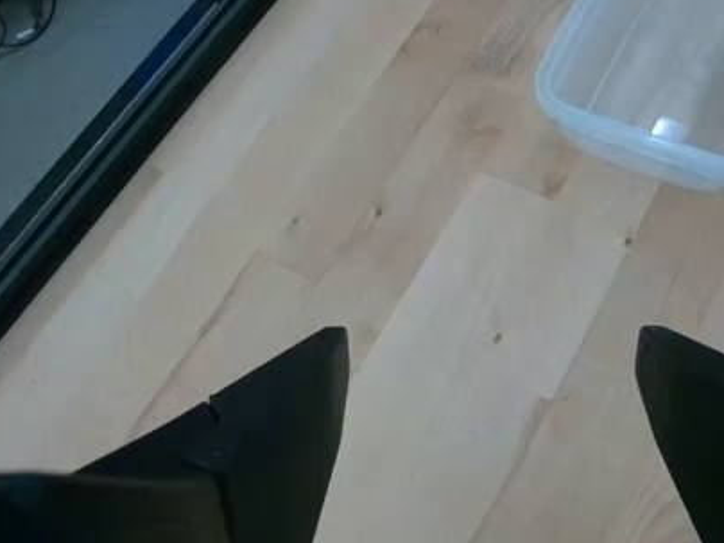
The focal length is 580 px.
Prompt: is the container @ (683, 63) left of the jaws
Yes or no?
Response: No

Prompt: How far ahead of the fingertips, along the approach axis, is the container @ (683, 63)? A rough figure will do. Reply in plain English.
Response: Looking down the gripper's axis, the fingertips are behind the container @ (683, 63) by 10 in.

